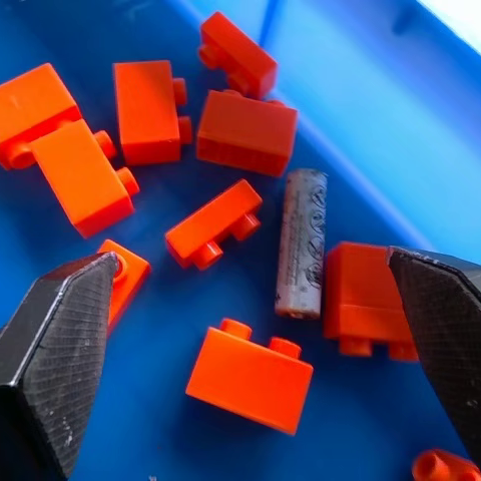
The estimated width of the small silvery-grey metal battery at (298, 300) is 1.3cm.
